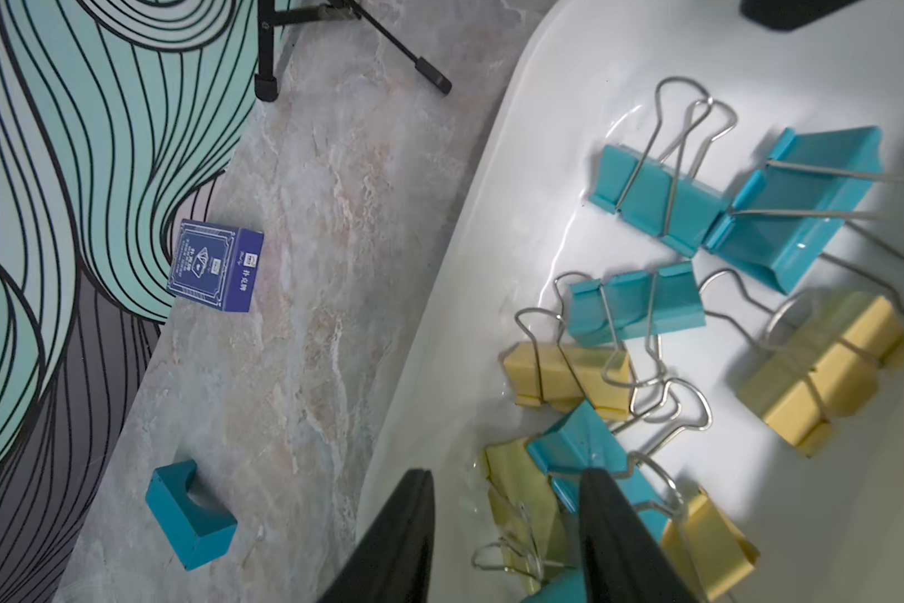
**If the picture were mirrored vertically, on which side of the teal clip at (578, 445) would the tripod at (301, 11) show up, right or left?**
left

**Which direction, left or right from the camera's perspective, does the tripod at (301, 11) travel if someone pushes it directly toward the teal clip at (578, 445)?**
right

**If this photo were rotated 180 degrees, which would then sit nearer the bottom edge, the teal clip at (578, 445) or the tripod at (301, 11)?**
the tripod

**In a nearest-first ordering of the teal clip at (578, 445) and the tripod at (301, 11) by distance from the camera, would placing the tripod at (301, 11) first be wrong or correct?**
wrong

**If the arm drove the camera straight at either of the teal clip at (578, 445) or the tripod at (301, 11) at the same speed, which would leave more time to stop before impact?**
the tripod

